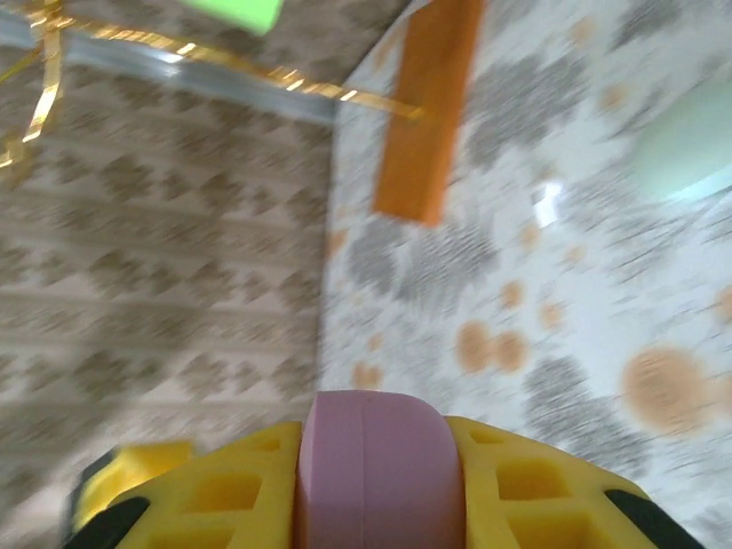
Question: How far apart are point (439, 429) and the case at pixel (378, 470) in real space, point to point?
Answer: About 1.4 cm apart.

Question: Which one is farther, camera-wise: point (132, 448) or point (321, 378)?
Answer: Point (321, 378), I'd say.

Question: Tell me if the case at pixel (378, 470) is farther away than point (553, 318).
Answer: no

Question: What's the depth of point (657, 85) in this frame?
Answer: Roughly 23.2 cm.

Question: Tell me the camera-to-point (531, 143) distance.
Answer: Maybe 31.3 cm.

